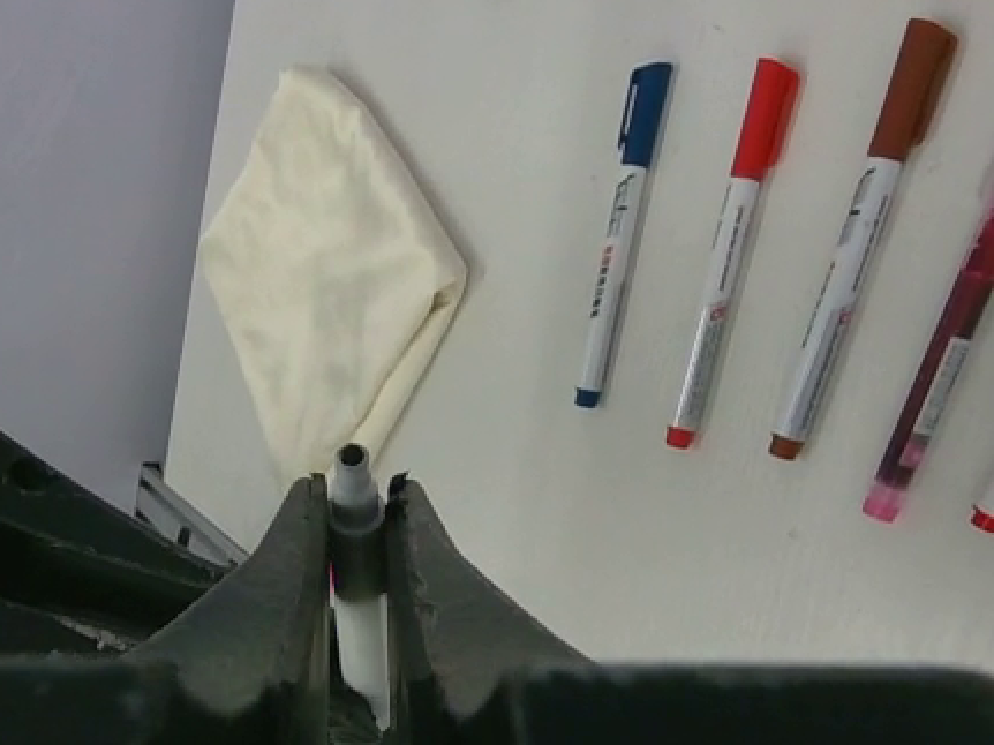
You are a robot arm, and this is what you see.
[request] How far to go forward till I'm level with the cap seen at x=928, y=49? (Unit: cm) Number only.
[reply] 16.3
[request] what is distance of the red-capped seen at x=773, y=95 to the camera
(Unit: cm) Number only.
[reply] 30.7
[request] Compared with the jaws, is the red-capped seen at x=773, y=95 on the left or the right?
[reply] right
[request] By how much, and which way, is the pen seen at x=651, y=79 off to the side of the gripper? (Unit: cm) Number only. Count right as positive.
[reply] 11.3
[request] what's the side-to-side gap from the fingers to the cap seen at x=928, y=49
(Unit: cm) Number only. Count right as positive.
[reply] 16.8
